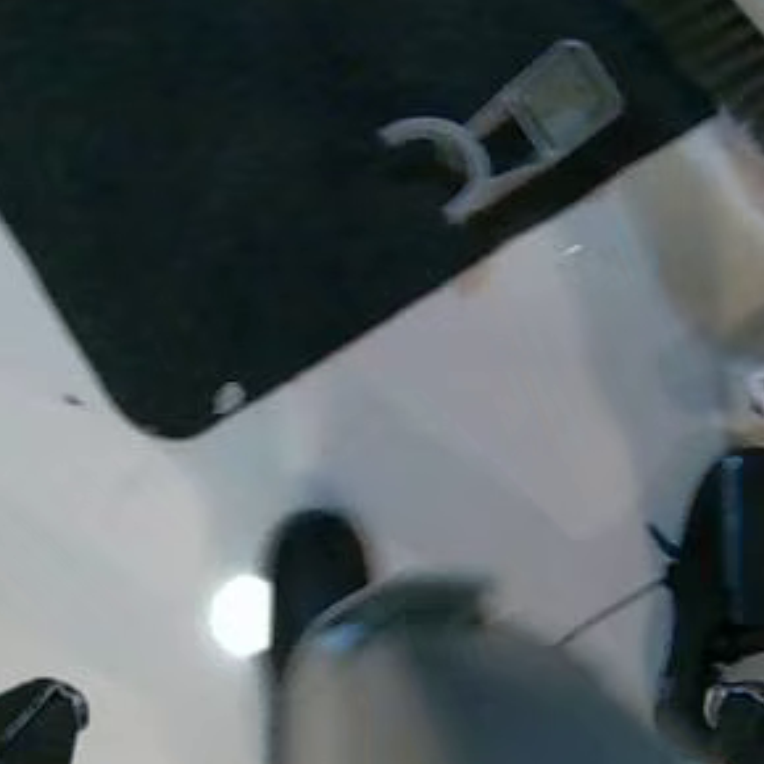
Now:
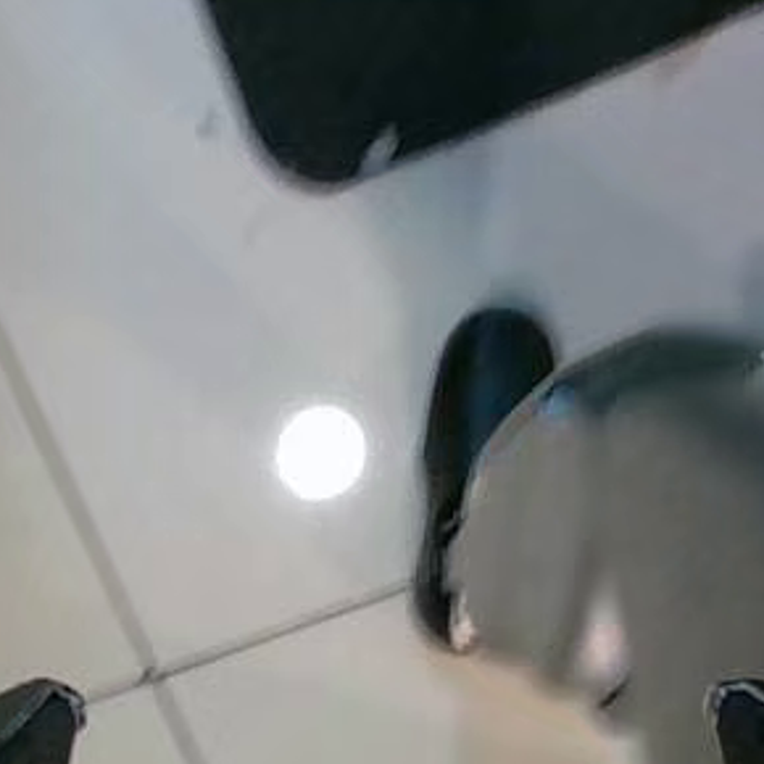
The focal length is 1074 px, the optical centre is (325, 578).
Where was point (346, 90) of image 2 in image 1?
[183, 354]
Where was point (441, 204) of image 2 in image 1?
[287, 434]
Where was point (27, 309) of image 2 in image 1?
out of view
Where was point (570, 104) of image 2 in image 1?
[383, 331]
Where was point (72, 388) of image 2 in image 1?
out of view
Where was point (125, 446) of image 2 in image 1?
hidden
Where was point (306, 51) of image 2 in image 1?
[142, 327]
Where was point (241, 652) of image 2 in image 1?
out of view
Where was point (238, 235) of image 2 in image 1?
[110, 492]
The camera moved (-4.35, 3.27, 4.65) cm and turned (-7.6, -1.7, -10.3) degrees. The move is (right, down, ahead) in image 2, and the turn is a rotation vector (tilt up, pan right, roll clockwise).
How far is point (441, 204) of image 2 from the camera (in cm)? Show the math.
In image 1: (287, 434)
Lens distortion: small
Corrected for the turn = (287, 434) rotated by (7.6, 1.7, 10.3) degrees = (358, 285)
Parallax in x = 358 - 441 = -83 px
Pixels from centre = 358 - 325 = 33 px
Depth = (focal length * move right - pixels from centre * move ahead) / parallax = (1074 * (-4.35) - 33 * 4.65) / (-83) = (-4671.9 - 153.45) / (-83) = -4825.35 / (-83) = 58.1 cm
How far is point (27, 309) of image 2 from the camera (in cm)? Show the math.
In image 1: out of view, so can't triangulate
Depth ≈ 60.9 cm
